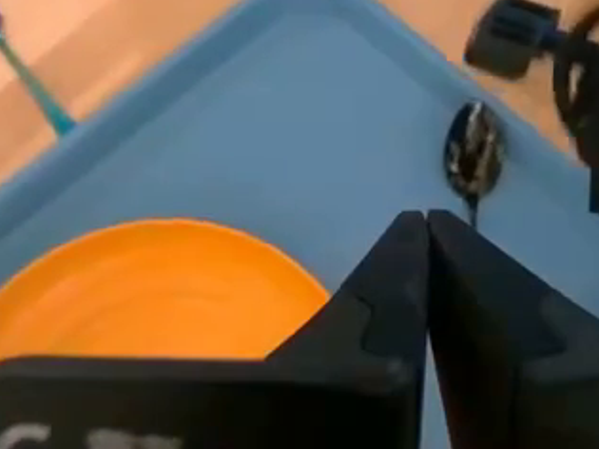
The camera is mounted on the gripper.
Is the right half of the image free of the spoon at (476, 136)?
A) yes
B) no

B

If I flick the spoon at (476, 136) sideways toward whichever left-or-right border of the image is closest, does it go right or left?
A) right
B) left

A

